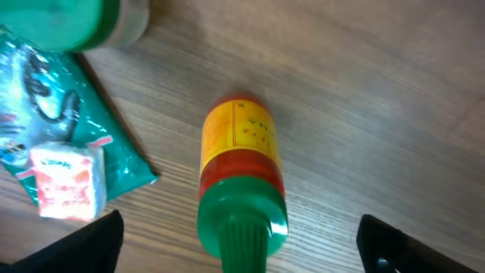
Lateral avoidance of the green-lidded jar at x=63, y=26: which direction should the gripper move?
a. right
b. left
a
which direction in depth does the pale turquoise plastic wrapper at x=53, y=108 travel to get to the green-lidded jar at x=63, y=26: farther from the camera or closer to it?
a. farther
b. closer
b
which way sideways does the pale turquoise plastic wrapper at x=53, y=108 need to go in the picture to line up with the gripper?
a. right
b. left
a
is the green-lidded jar at x=63, y=26 down or up from the pale turquoise plastic wrapper at x=53, y=108 in the photo? choose one
a. down
b. up
b
